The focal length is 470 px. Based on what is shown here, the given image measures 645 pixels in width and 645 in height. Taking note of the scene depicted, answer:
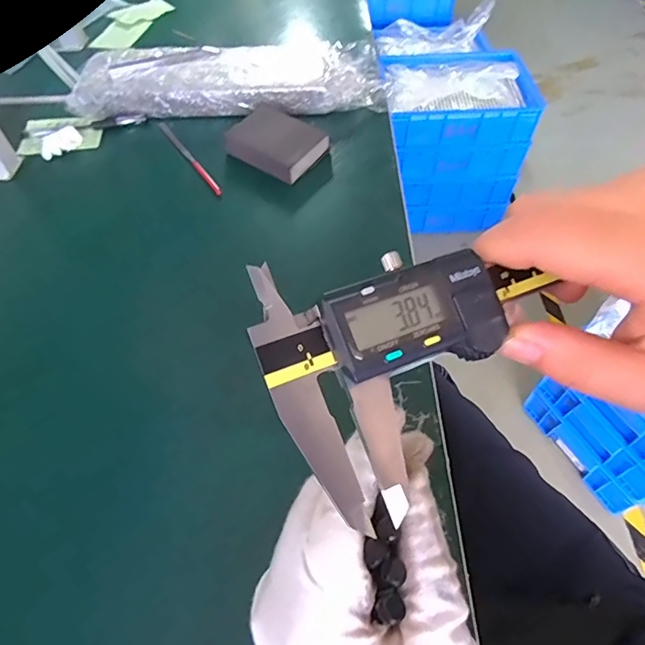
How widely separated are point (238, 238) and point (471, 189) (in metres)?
0.98

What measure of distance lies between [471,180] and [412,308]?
1.25 m

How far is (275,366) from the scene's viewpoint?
0.460 feet

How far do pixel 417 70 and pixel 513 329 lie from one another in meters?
1.27

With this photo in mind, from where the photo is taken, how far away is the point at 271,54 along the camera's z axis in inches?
22.37

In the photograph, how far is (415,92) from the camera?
118.6 cm

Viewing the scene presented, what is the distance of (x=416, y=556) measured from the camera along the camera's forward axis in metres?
0.15

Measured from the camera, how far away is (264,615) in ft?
0.50

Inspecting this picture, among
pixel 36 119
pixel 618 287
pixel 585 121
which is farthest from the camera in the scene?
pixel 585 121

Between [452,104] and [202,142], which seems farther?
[452,104]

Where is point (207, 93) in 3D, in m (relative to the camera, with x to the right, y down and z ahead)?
(-0.133, -0.265, 0.545)

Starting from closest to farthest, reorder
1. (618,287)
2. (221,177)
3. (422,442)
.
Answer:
(618,287) → (422,442) → (221,177)

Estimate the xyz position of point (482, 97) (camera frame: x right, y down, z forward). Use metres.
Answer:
(0.397, -0.559, 1.172)

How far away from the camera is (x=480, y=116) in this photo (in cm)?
110.3

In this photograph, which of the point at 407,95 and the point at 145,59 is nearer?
the point at 145,59

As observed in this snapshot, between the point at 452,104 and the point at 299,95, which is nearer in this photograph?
the point at 299,95

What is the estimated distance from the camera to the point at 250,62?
567 millimetres

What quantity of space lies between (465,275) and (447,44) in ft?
4.95

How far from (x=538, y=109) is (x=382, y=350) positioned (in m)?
1.22

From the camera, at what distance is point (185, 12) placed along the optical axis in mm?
1681

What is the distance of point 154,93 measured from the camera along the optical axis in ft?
1.79

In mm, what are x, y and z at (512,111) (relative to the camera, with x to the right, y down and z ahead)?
(458, -508, 1136)

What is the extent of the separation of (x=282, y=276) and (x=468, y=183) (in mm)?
954
